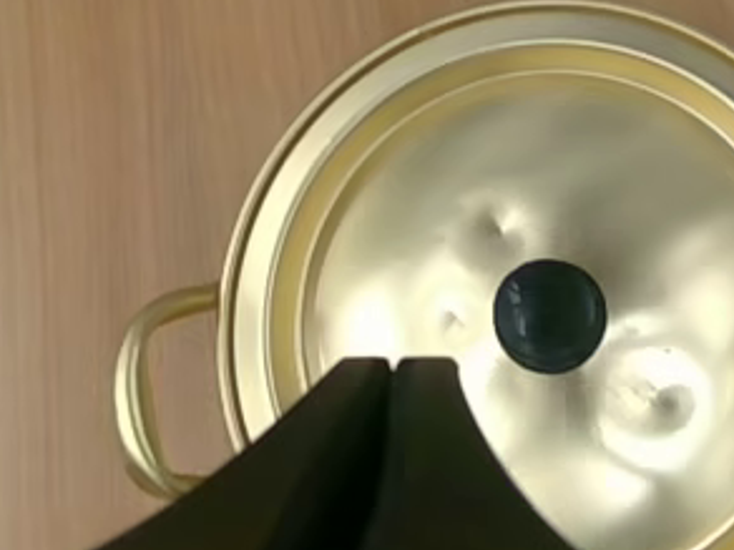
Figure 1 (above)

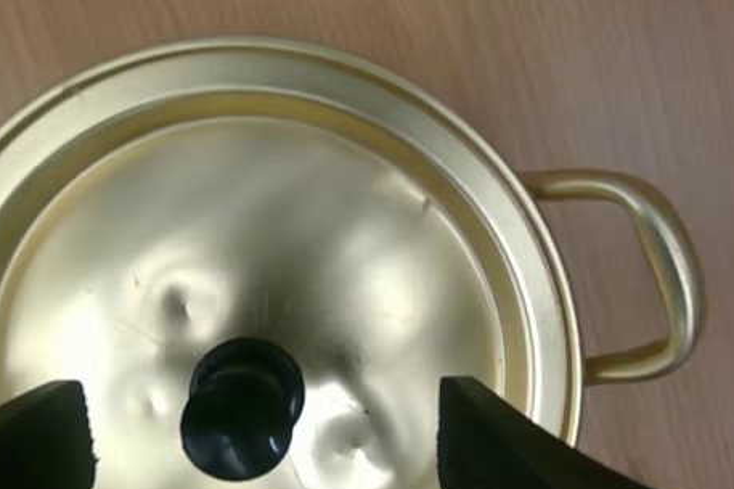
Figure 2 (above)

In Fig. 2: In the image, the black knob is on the left.
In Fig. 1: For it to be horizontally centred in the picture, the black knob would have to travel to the left.
